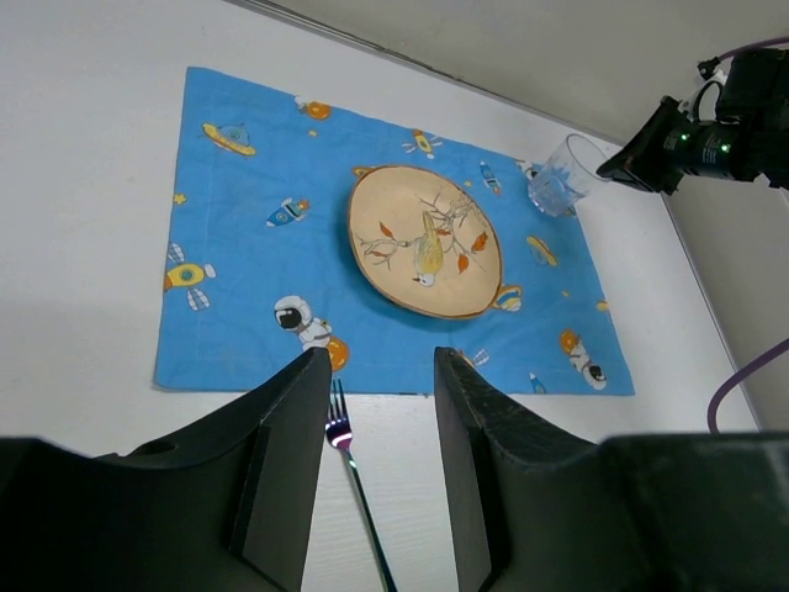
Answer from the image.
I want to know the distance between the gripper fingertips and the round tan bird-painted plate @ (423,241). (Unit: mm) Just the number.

413

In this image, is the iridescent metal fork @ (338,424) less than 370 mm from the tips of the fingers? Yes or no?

yes

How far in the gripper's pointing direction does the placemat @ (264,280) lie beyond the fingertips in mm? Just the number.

218

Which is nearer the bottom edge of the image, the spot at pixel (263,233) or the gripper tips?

the gripper tips

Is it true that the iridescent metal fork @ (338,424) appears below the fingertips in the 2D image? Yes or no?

yes

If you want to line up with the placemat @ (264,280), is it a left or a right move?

left

